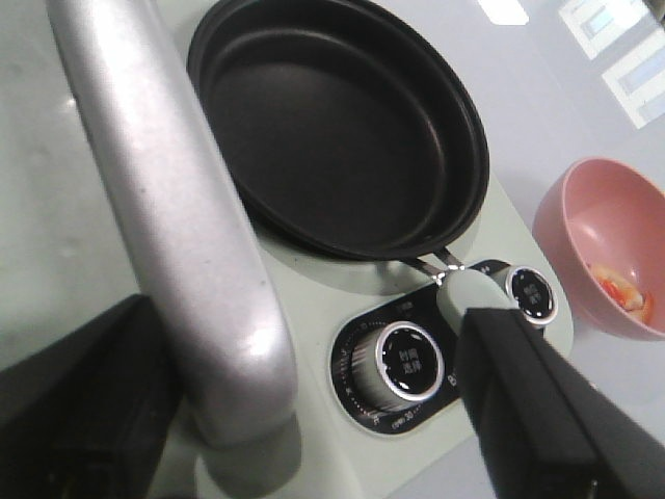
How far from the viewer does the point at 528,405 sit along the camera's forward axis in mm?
83

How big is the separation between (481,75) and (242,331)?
419 mm

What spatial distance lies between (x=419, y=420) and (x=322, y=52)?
20.1 centimetres

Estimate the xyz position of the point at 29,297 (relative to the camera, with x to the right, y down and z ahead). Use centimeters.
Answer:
(-7.1, 1.6, 12.0)

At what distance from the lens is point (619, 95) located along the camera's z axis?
1.829 ft

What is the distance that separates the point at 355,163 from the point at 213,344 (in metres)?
0.18

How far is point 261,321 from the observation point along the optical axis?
3.96 inches

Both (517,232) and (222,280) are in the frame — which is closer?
(222,280)

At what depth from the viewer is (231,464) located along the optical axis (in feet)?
0.40

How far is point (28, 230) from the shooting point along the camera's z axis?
12.5cm

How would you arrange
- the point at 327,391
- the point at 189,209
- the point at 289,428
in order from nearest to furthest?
the point at 189,209, the point at 289,428, the point at 327,391

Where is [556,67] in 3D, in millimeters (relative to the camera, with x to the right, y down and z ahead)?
(226, -163, 524)

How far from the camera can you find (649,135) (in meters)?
0.55

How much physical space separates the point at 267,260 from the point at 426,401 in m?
0.09

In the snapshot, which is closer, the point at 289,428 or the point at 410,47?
the point at 289,428

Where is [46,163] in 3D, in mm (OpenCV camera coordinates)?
(-73, -16, 131)

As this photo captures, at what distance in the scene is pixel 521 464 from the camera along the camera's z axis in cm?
8.0

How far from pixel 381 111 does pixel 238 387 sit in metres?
0.22

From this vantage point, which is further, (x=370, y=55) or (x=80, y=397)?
(x=370, y=55)

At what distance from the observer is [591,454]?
0.07 metres

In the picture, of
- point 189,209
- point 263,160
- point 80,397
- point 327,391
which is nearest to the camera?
point 80,397

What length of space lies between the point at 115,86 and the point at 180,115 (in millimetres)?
14

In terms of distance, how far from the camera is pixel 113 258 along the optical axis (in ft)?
0.42
